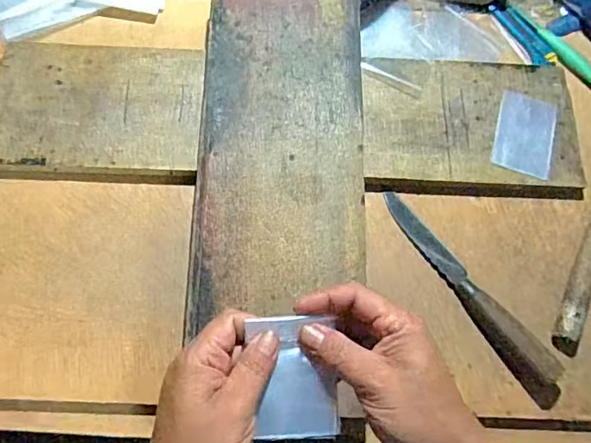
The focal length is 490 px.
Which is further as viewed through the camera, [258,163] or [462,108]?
[462,108]

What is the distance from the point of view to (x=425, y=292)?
56.2 centimetres

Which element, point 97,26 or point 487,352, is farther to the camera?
point 97,26

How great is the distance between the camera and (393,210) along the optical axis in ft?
1.907

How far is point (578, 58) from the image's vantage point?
0.662 m

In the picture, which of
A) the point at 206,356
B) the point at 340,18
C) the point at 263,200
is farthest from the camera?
the point at 340,18

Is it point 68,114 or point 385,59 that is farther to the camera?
point 385,59

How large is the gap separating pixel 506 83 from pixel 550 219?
173mm

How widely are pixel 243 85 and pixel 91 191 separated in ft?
0.703

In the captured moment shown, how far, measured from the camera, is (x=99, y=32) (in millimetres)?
606

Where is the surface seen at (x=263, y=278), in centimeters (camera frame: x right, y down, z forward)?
(-3.5, 5.6, 50.7)

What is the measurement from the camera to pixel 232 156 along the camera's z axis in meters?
0.528

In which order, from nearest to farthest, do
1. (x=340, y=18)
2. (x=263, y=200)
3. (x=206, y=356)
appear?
(x=206, y=356) → (x=263, y=200) → (x=340, y=18)

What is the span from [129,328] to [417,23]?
1.748 feet

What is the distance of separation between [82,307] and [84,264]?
46 millimetres

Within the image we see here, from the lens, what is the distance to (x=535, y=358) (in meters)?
0.517

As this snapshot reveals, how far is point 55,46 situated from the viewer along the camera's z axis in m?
0.567

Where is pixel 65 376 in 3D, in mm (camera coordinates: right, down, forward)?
(-233, 155, 491)

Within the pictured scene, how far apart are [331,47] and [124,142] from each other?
26.8 centimetres

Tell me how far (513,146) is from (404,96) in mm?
139

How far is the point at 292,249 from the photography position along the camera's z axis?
51.6 centimetres

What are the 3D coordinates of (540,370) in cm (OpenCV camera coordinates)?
(23.6, 14.2, 51.6)

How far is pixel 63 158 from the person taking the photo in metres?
0.531
